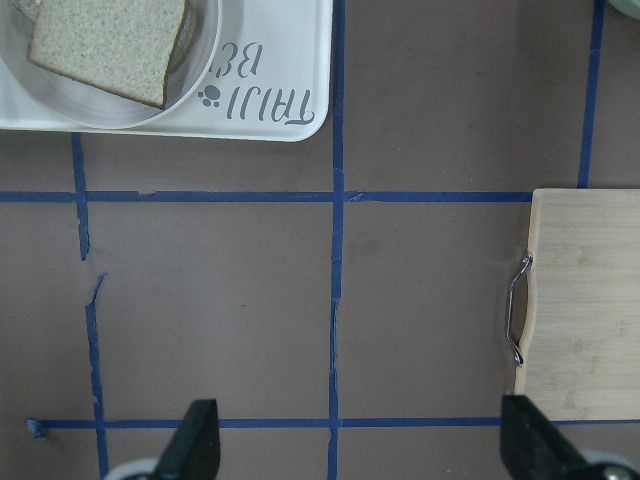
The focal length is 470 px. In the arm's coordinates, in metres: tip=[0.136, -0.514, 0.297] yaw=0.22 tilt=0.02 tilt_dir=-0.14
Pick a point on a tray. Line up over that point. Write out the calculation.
Tray: pixel (263, 90)
Going straight down, the gripper lands at: (328, 262)
Offset right in the picture: about -0.057 m
Offset up in the picture: about 0.163 m
Picture right, in the arm's axes = (cos(yaw), sin(yaw)) = (cos(0.22), sin(0.22)) = (0.976, 0.218)
Picture up, in the arm's axes = (-sin(yaw), cos(yaw)) = (-0.218, 0.976)
Move = offset right * picture right + offset up * picture up = -0.057 * (0.976, 0.218) + 0.163 * (-0.218, 0.976) = (-0.091, 0.147) m
Target = tip + move = (0.136, -0.514) + (-0.091, 0.147) = (0.045, -0.367) m
Distance to move = sqrt((-0.091)^2 + 0.147^2) = 0.173 m
Lined up already (within 0.02 m)? 0.173 >= 0.02, so no
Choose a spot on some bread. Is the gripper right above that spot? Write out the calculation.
Bread: pixel (112, 45)
Going straight down, the gripper lands at: (328, 262)
Offset right in the picture: about -0.172 m
Offset up in the picture: about 0.191 m
Picture right, in the arm's axes = (cos(yaw), sin(yaw)) = (cos(0.22), sin(0.22)) = (0.976, 0.218)
Picture up, in the arm's axes = (-sin(yaw), cos(yaw)) = (-0.218, 0.976)
Move = offset right * picture right + offset up * picture up = -0.172 * (0.976, 0.218) + 0.191 * (-0.218, 0.976) = (-0.210, 0.149) m
Target = tip + move = (0.136, -0.514) + (-0.210, 0.149) = (-0.074, -0.365) m
Distance to move = sqrt((-0.210)^2 + 0.149^2) = 0.257 m
Lined up (within 0.02 m)? 0.257 >= 0.02, so no
